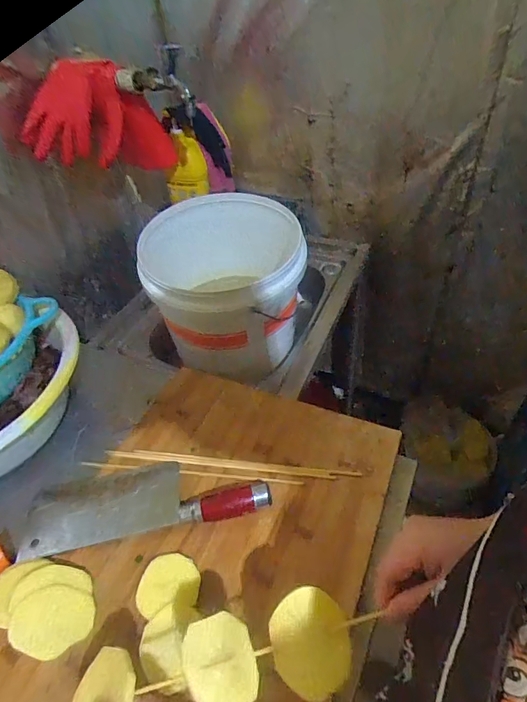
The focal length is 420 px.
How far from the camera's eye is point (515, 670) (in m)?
0.167

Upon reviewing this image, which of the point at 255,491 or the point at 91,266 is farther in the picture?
the point at 91,266

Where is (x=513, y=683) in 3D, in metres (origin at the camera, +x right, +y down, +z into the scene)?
(0.098, 0.130, 0.165)

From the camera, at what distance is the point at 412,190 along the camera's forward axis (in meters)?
1.124

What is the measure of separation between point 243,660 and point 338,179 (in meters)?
1.203

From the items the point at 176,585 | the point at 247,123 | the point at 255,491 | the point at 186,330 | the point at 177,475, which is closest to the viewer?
the point at 176,585

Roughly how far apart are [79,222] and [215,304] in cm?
58.8

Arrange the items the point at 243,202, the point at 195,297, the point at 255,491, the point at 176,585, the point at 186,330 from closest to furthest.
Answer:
the point at 176,585 → the point at 255,491 → the point at 195,297 → the point at 186,330 → the point at 243,202

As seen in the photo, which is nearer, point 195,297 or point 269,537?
point 269,537

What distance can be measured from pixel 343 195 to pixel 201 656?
45.57 inches

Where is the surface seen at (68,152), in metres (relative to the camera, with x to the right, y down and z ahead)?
(-0.441, -0.450, 0.958)

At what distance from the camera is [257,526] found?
491 mm

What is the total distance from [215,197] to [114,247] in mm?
371

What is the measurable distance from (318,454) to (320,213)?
901 millimetres

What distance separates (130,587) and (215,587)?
0.094 metres

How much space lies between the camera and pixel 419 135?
1013 millimetres

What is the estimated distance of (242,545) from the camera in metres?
0.480

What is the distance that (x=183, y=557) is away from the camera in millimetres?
467

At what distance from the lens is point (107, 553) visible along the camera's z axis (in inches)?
19.20

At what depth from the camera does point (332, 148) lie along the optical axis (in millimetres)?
1263

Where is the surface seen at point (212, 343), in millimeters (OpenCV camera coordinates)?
(-98, -15, 807)

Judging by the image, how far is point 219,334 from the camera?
0.780 m
